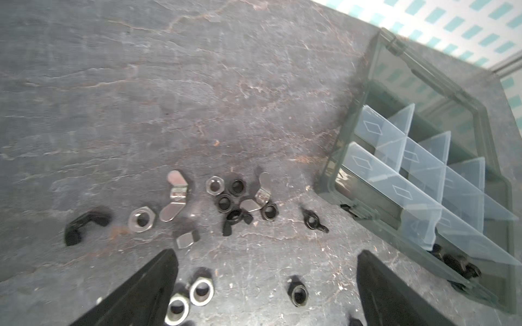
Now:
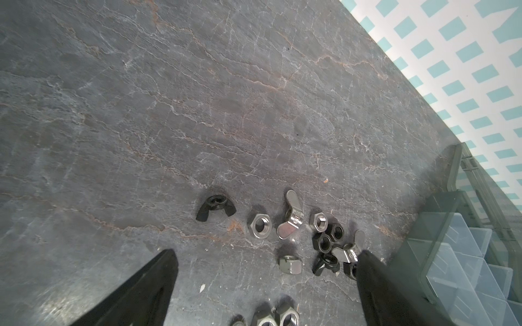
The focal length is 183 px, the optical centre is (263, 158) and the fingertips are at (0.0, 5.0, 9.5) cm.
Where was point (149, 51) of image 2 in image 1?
out of view
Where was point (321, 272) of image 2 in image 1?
[231, 231]
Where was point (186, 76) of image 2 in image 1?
[10, 118]
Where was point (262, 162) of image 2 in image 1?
[131, 159]
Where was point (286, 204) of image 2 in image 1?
[171, 186]
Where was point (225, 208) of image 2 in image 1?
[96, 222]
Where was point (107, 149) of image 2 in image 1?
out of view
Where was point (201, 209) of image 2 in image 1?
[64, 235]
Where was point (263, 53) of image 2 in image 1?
[98, 51]
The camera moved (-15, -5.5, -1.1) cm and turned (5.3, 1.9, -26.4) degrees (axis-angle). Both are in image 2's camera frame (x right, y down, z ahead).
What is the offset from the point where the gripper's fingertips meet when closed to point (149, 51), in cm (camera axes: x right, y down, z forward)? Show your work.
Match in image 1: out of view, so can't triangulate
Depth ≈ 19.7 cm
Right of the camera ≈ -12.3 cm
Down from the camera ≈ -10.8 cm
From the fingertips = (right, down, depth) - fingertips = (-12.3, -10.8, 19.7) - (0.0, 5.0, 9.5) = (-12.3, -15.8, 10.2) cm
Would the fingertips close on that exact spot? no
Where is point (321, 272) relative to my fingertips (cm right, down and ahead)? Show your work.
Match in image 1: (231, 231)
Lens distortion: small
Corrected for the turn = (231, 231) rotated by (-5.3, -1.9, 26.4) degrees = (189, 227)
Parallax in x = 189 - 321 = -132 px
Pixels from centre = 189 - 263 = -74 px
Depth = (focal length × move right - pixels from centre × move ahead) / parallax = (183 × (-15) - (-74) × (-1.1)) / (-132) = (-2745 - 81.4) / (-132) = -2826.4 / (-132) = 21.4 cm
Right of the camera ≈ 6.8 cm
Down from the camera ≈ 12.6 cm
From the fingertips = (right, down, depth) - fingertips = (6.8, 12.6, 21.4) - (0.0, 5.0, 9.5) = (6.8, 7.6, 11.9) cm
Would the fingertips close on that exact spot? no
